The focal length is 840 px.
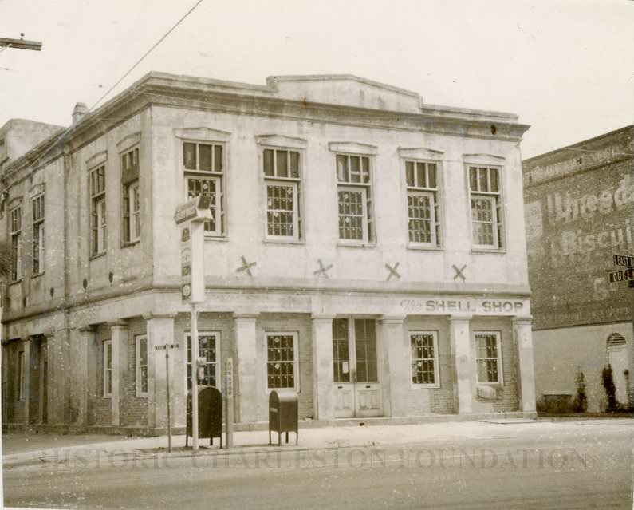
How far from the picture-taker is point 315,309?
680 inches

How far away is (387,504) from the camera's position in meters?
7.55

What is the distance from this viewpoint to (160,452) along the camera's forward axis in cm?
1261

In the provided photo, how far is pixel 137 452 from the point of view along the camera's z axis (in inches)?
494

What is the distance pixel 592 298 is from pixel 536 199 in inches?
123

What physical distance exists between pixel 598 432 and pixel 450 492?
7.53 meters

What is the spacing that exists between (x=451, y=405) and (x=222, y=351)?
18.0ft

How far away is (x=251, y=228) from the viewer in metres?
16.3

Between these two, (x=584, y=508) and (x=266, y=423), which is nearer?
(x=584, y=508)

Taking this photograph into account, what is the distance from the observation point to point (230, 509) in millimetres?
7363

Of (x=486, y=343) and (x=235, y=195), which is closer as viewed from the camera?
(x=235, y=195)

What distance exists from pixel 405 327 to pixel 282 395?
574 centimetres

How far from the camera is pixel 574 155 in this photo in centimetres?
1934

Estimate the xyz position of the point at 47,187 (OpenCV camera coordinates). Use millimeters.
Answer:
(-5042, -1253, 15672)

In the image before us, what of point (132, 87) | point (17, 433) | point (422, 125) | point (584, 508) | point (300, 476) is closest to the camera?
point (584, 508)

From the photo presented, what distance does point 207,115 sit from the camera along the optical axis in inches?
648

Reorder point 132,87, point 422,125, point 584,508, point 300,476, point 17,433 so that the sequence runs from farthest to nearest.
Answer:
point 422,125 → point 17,433 → point 132,87 → point 300,476 → point 584,508

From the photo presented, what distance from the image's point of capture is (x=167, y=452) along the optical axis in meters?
12.5

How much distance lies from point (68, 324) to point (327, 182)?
613cm

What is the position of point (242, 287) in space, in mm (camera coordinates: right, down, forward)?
(-1458, 636, 16297)

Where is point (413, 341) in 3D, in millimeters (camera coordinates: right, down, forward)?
(2145, 1914, 18625)

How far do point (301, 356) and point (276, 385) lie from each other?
83 cm

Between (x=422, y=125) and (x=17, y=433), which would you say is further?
(x=422, y=125)
